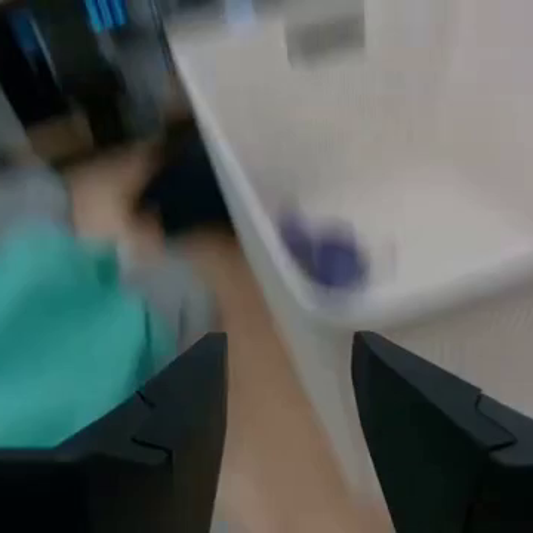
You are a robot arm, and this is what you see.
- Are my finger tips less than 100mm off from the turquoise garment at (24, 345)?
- no
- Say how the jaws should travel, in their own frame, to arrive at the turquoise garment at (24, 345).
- 182mm left, 131mm down and 231mm forward
